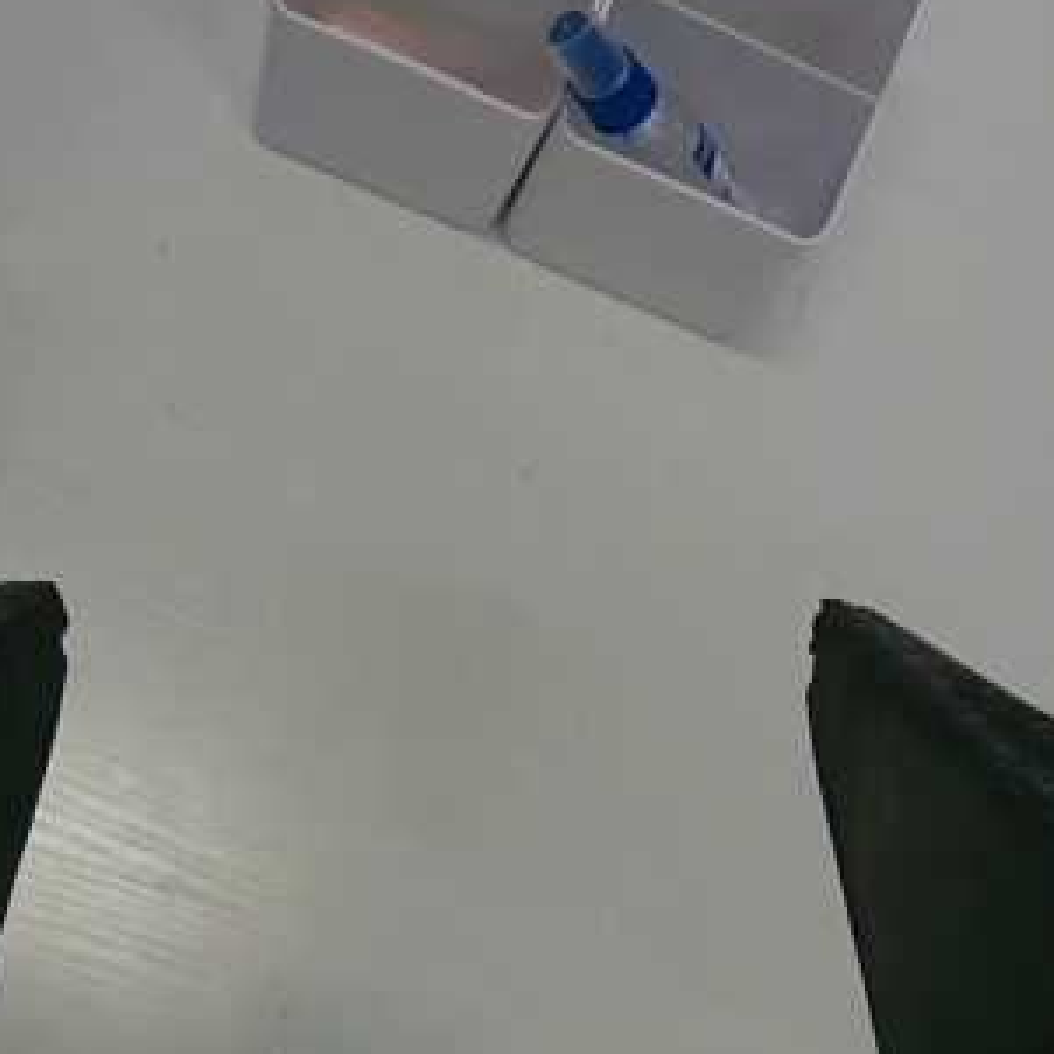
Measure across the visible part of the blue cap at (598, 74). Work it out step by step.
Physical span ≈ 3.9 cm
Edges: (553, 29), (642, 118)
Span in pixels = √((642 − 553)² + (118 − 29)²) = 126 px
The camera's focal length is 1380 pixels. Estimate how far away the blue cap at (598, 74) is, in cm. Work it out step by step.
Depth = focal length × physical span / span in pixels = 1380 × 3.9 / 126 = 42.7 cm
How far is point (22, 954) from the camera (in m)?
0.365
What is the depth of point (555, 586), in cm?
44.4
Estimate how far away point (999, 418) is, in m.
0.518
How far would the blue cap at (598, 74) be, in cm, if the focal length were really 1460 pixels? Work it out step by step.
Depth = focal length × physical span / span in pixels = 1460 × 3.9 / 126 = 45.2 cm
